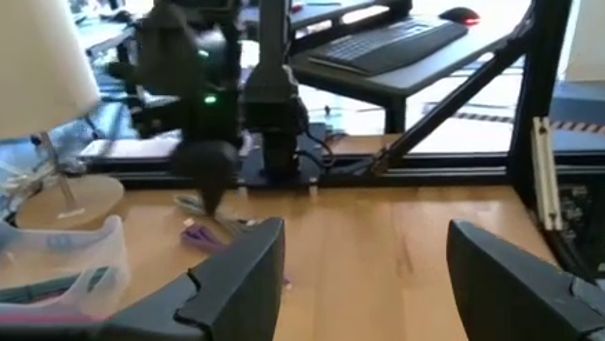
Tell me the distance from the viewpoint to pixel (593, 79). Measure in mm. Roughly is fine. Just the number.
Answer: 3096
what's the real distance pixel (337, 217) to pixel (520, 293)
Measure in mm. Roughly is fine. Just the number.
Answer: 555
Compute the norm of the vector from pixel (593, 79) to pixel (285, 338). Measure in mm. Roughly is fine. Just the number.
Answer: 3485
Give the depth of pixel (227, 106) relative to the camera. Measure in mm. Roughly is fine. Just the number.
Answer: 462
